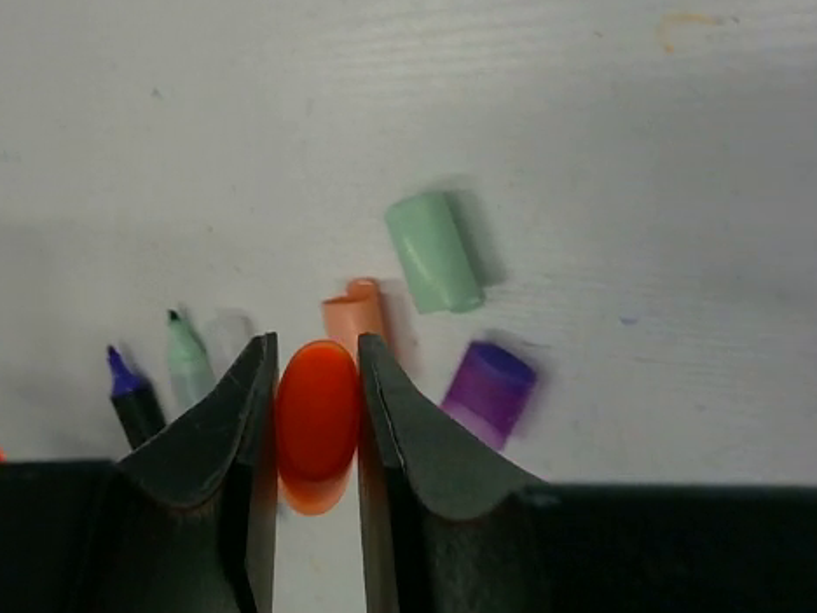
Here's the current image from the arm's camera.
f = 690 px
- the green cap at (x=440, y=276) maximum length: 4.1 centimeters
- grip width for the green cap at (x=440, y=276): 2.2 centimeters
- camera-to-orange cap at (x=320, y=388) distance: 12.3 centimeters
